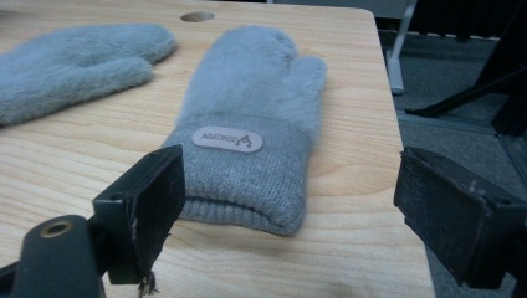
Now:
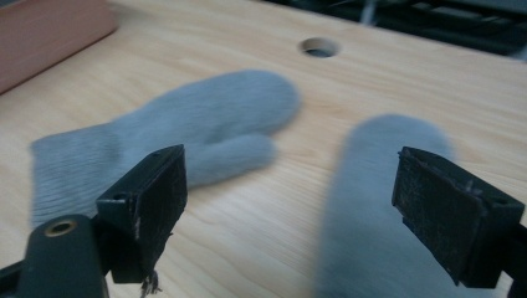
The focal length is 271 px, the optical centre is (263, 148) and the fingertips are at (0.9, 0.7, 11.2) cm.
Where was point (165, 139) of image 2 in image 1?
[34, 64]
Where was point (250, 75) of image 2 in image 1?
[125, 24]
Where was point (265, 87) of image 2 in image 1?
[140, 29]
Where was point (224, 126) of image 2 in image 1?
[98, 55]
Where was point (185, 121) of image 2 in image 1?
[55, 50]
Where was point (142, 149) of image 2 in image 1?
[7, 74]
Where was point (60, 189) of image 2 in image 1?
out of view
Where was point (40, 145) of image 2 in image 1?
out of view
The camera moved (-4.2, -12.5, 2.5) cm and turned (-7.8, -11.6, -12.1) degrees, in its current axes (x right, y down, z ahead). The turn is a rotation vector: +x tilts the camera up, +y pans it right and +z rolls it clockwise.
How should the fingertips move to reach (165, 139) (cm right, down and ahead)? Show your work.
Match in image 1: (34, 64)
Lens distortion: small
Corrected for the turn = (34, 64) rotated by (7.8, 11.6, 12.1) degrees = (128, -3)
Disparity in y = -3 - 139 = -142 px
Pixels from centre = -3 - 148 = -151 px
Depth = (focal length · move down - pixels from centre · move ahead) / disparity = (271 · (-12.5) - (-151) · 2.5) / (-142) = (-3387.5 - (-377.5)) / (-142) = -3010 / (-142) = 21.2 cm
Right of the camera = (x - centre x) · depth / focal length = (165 - 263) · 21.2 / 271 = -7.7 cm
Down from the camera = (y - centre y) · depth / focal length = (139 - 148) · 21.2 / 271 = -0.7 cm
Offset = (right, down, depth) - fingertips = (-7.7, -0.7, 21.2) - (0.9, 0.7, 11.2) = (-8.6, -1.4, 10.0) cm
Between the fingers? no
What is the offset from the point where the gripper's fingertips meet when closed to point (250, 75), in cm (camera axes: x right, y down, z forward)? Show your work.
Match in image 1: (125, 24)
Lens distortion: small
Corrected for the turn = (125, 24) rotated by (7.8, 11.6, 12.1) degrees = (212, -34)
Disparity in y = -34 - 75 = -109 px
Pixels from centre = -34 - 148 = -182 px
Depth = (focal length · move down - pixels from centre · move ahead) / disparity = (271 · (-12.5) - (-182) · 2.5) / (-109) = (-3387.5 - (-455)) / (-109) = -2932.5 / (-109) = 26.9 cm
Right of the camera = (x - centre x) · depth / focal length = (250 - 263) · 26.9 / 271 = -1.3 cm
Down from the camera = (y - centre y) · depth / focal length = (75 - 148) · 26.9 / 271 = -7.2 cm
Offset = (right, down, depth) - fingertips = (-1.3, -7.2, 26.9) - (0.9, 0.7, 11.2) = (-2.2, -7.9, 15.7) cm
Between the fingers? no
